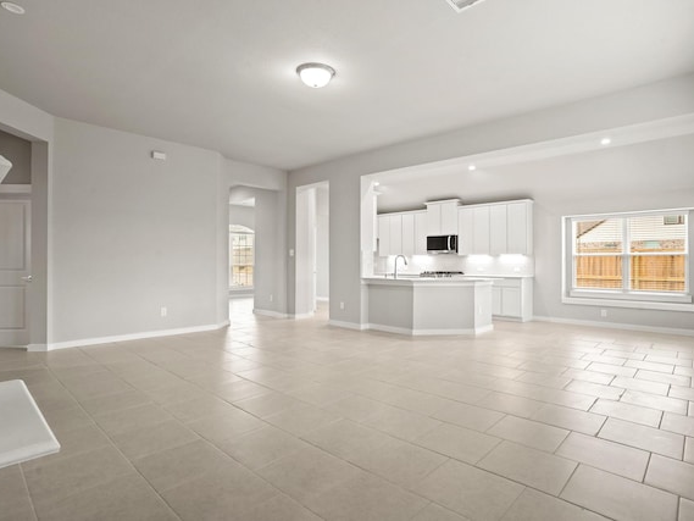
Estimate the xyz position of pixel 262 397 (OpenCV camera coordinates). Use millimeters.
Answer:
(-705, 1151, 3431)

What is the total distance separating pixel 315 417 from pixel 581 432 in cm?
183

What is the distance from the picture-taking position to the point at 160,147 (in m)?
6.34

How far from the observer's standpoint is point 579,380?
388cm

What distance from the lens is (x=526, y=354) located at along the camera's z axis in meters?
4.98

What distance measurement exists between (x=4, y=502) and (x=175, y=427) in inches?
37.7

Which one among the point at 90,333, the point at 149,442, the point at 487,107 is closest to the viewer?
the point at 149,442

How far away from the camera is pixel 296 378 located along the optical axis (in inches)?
156

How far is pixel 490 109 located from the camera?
4.83 meters

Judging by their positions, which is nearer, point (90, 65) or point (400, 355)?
point (90, 65)

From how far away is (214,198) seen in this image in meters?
6.94

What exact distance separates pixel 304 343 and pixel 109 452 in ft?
11.0

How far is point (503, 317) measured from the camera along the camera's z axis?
8.16 meters

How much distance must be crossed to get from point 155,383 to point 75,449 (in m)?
1.34

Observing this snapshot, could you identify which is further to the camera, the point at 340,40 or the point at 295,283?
the point at 295,283

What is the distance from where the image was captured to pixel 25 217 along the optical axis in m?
5.76

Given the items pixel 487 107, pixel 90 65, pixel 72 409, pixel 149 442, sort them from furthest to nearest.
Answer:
pixel 487 107 → pixel 90 65 → pixel 72 409 → pixel 149 442

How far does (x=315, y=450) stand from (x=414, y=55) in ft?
10.9

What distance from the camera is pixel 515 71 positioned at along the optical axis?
3894 mm

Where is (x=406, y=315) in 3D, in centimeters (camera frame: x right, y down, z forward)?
(96, 88, 643)

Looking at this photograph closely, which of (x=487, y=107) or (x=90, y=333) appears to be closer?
(x=487, y=107)

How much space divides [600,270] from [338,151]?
553cm

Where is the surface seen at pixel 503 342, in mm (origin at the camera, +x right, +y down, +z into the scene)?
(2253, 1176, 5750)
